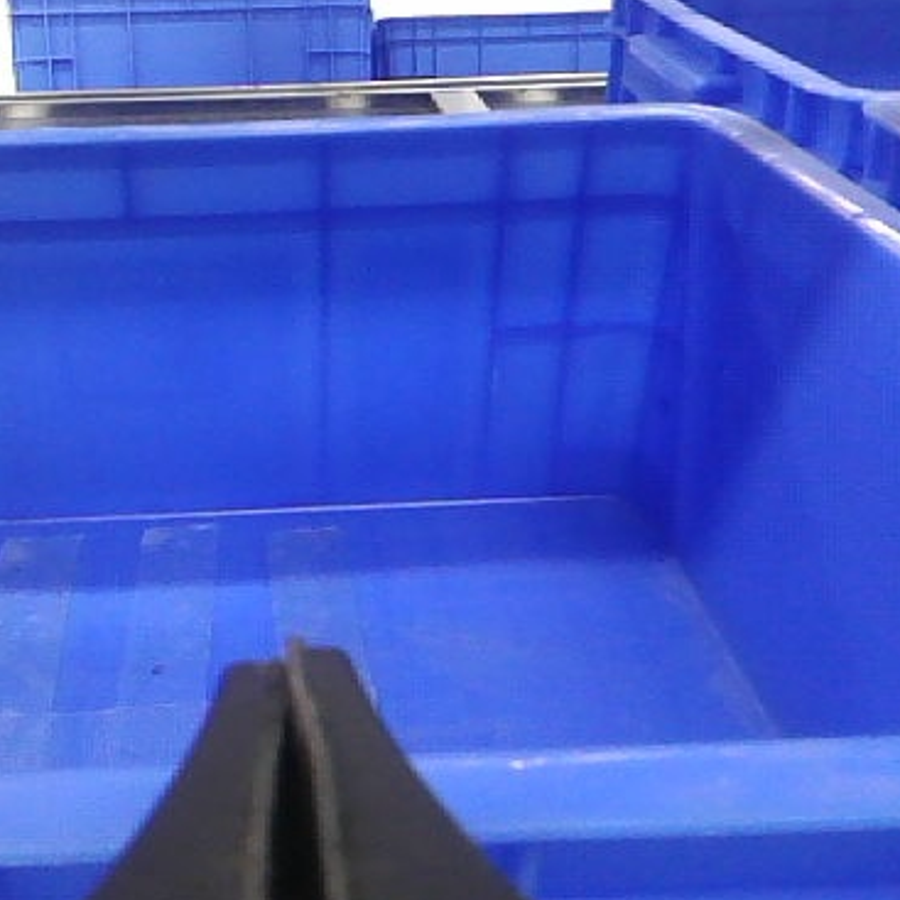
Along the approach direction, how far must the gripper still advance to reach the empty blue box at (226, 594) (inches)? 10.8 in
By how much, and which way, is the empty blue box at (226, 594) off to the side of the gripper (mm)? 16 mm left
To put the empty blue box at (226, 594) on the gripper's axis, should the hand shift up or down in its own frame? down
